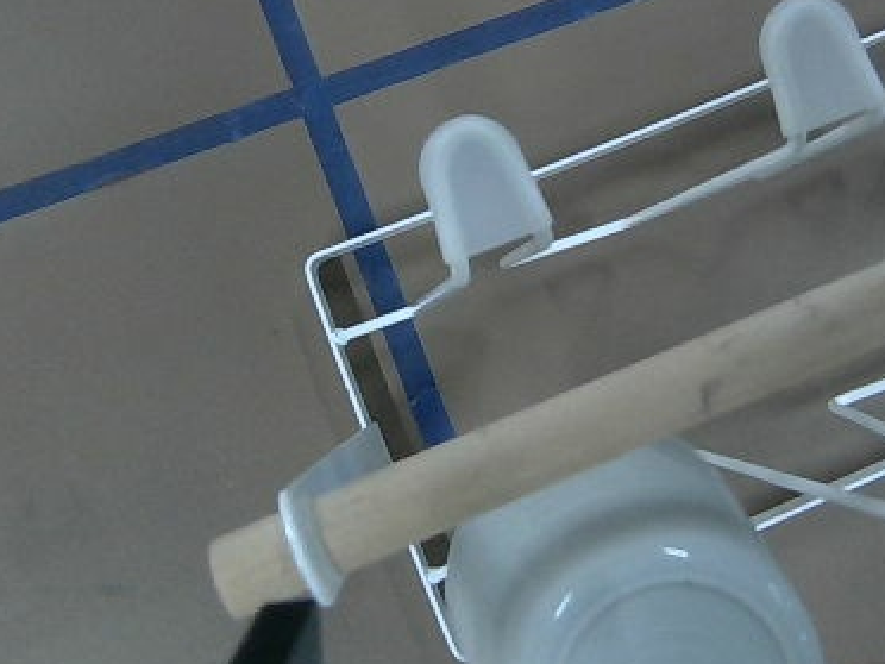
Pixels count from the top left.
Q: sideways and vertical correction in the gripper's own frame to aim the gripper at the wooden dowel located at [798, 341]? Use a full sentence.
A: Move the gripper 2.7 cm to the right and 3.5 cm up.
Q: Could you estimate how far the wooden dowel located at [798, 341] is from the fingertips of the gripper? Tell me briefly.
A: It's 5.2 cm.
